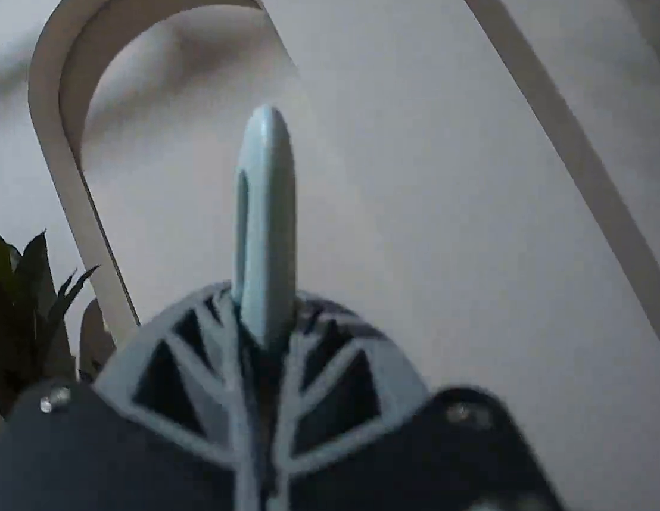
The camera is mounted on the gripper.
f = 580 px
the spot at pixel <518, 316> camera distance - 5.0 feet.
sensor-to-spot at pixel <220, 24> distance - 5.8 feet.
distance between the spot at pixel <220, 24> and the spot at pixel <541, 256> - 3.9 feet.
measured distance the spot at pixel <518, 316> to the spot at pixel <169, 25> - 4.5 feet.
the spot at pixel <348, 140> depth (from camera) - 5.1 feet.
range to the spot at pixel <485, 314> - 5.0 feet.
